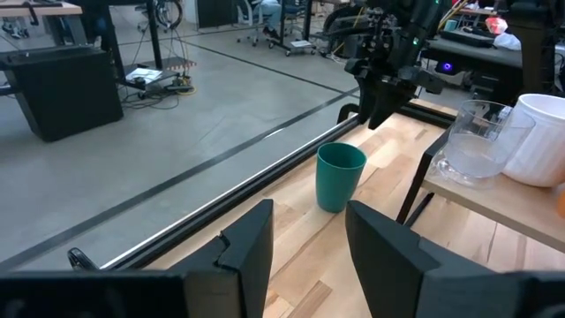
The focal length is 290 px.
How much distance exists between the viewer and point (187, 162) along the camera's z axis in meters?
2.00

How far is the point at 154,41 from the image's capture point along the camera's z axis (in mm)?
3073

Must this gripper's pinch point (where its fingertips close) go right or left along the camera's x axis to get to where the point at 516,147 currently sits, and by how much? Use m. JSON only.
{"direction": "right", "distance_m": 0.246}

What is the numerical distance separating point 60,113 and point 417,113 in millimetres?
2371

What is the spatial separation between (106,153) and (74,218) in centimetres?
65.2

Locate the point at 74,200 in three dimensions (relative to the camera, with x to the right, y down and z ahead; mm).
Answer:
(-1208, 226, 1626)

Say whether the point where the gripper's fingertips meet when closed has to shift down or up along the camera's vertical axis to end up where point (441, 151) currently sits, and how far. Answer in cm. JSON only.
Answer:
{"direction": "up", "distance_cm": 3.2}

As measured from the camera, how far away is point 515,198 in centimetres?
32.9

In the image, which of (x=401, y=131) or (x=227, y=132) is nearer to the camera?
(x=401, y=131)

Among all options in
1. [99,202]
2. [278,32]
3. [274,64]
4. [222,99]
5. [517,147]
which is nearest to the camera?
[517,147]

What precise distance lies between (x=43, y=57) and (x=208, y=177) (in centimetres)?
138.8

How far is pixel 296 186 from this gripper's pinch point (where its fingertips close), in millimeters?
434

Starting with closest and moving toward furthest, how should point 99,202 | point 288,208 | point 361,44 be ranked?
point 361,44 → point 288,208 → point 99,202

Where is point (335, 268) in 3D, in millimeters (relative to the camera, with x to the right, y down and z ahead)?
(71, 148, 398)

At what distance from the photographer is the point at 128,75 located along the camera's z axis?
2910 millimetres

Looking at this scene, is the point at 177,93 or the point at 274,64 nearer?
the point at 177,93

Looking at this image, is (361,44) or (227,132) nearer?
(361,44)

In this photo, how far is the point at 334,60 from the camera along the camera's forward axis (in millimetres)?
4368

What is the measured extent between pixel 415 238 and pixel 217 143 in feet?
7.33

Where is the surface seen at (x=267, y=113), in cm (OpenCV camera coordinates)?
(-17.2, -45.5, 271.9)

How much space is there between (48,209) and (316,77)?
3044 millimetres

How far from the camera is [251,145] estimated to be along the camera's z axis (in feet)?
7.32

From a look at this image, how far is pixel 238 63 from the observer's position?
396.7 centimetres

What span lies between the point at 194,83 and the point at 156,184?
1819 mm

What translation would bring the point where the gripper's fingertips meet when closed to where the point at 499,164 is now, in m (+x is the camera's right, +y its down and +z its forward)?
(0.238, -0.015, 0.219)

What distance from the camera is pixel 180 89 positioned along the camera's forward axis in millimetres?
3007

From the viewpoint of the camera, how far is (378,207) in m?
0.51
